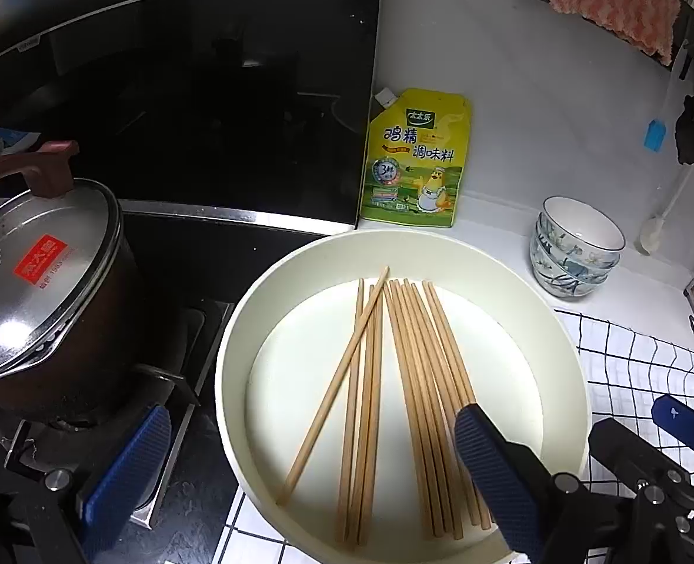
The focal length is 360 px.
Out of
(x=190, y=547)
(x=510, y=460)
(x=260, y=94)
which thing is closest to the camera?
(x=510, y=460)

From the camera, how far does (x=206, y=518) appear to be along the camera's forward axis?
0.212 metres

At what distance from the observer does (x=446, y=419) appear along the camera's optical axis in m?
0.271

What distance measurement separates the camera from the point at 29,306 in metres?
0.143

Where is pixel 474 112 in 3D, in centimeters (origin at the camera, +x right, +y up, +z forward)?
(15.9, 20.7, 38.6)

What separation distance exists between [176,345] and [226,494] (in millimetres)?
126

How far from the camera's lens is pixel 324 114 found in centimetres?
33.9

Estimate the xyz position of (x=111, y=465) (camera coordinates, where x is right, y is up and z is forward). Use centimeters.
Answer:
(-5.6, -4.4, 6.4)

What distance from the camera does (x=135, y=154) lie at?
0.394m

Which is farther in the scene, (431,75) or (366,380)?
(431,75)

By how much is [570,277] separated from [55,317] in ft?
1.533

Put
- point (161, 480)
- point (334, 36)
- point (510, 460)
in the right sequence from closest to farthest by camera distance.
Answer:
point (510, 460) → point (161, 480) → point (334, 36)

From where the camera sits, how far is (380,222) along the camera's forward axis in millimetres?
466

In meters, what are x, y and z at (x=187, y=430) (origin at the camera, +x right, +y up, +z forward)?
(-0.130, -0.122, 0.258)

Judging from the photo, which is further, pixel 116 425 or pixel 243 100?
pixel 243 100

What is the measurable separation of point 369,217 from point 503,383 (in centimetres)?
26.9

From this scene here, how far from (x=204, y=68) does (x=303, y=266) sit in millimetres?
237

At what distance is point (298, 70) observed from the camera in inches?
12.06

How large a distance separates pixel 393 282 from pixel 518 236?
25.3 centimetres

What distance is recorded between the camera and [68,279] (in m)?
0.161

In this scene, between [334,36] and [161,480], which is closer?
[161,480]

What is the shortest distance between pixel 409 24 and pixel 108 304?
1.302 ft

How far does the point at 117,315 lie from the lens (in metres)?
0.203
